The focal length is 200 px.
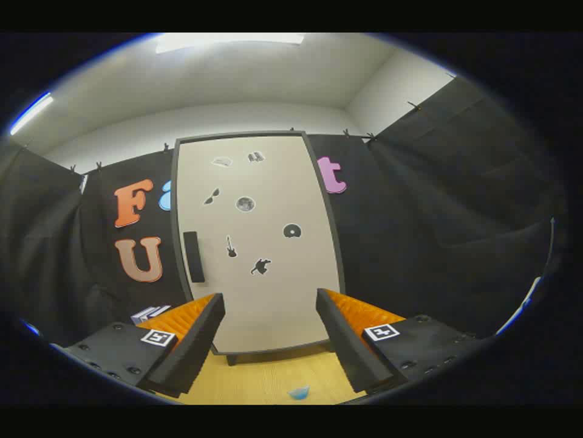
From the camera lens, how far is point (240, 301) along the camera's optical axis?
0.43 meters

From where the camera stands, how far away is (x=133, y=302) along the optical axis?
0.72 meters

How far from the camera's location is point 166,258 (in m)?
0.83

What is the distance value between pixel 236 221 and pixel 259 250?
0.10m

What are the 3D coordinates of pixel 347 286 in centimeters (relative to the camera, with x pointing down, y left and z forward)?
(39.8, -30.1, 96.5)

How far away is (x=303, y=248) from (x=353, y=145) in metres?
1.00

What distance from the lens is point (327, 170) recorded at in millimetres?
1069

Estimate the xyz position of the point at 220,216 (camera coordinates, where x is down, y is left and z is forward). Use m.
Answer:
(-0.009, 0.170, 0.460)

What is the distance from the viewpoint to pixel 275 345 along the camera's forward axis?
43.7 centimetres

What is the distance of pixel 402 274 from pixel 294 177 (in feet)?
3.09

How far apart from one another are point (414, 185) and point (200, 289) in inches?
46.85

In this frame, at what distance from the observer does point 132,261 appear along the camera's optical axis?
77.7 cm

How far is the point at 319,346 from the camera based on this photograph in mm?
563

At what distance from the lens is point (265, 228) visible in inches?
18.78

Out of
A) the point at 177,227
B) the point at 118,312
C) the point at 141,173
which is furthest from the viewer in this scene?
the point at 141,173

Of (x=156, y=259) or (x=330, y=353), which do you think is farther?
(x=156, y=259)

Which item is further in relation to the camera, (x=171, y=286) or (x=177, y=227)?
(x=171, y=286)

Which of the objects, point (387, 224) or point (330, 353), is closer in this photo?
point (330, 353)

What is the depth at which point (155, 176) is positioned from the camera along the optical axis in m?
0.95

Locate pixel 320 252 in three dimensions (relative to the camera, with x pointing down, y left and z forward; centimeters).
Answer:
(9.4, -7.4, 49.1)

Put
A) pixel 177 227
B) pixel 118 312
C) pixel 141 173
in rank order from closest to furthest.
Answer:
pixel 177 227 < pixel 118 312 < pixel 141 173

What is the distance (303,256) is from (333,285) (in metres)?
0.12

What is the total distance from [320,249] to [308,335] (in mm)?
276
